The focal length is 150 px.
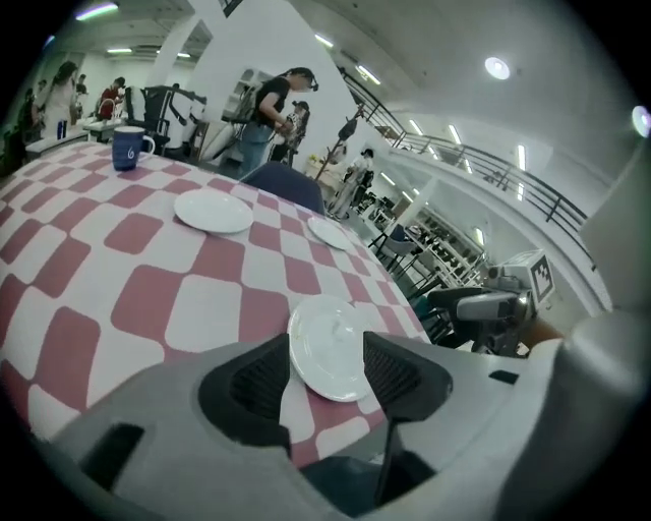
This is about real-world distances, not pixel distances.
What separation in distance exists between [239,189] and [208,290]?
340 millimetres

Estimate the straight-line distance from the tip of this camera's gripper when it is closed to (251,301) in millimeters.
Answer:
123

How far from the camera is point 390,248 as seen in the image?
196.8cm

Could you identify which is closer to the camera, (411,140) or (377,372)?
(377,372)

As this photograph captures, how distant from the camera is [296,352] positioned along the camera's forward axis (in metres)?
0.154

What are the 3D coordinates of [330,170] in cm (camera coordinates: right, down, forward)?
(10.6, -207.5, 327.6)

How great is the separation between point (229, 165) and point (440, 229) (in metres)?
4.997

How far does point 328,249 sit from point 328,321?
21.4 centimetres

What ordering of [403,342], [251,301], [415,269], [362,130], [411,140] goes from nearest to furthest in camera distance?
[403,342], [251,301], [415,269], [362,130], [411,140]

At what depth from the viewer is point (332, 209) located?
11.192ft

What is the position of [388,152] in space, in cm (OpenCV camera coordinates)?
(224.7, -387.7, 465.3)

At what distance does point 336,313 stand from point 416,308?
232.6 cm

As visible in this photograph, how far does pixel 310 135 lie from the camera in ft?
9.033

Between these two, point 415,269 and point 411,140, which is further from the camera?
point 411,140

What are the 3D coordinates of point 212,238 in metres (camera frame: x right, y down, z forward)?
(-0.179, -0.034, 0.211)

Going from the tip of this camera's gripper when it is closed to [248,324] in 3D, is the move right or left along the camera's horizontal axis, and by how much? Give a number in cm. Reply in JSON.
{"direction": "left", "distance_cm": 9.6}

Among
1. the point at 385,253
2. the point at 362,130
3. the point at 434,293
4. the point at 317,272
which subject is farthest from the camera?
the point at 362,130

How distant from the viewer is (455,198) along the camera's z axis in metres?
3.272

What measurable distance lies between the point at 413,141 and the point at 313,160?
4139 millimetres

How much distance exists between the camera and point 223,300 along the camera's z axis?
0.521 feet

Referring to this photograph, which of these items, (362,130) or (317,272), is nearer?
(317,272)

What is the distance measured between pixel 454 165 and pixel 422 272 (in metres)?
3.376

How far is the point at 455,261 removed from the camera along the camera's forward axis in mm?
3173

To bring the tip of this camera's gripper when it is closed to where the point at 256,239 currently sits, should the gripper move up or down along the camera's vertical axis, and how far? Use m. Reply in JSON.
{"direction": "up", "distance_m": 0.091}

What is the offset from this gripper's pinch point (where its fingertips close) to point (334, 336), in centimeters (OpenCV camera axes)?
(0.4, 5.6, 9.6)

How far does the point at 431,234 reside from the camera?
3.514 meters

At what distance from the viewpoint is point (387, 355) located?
0.067m
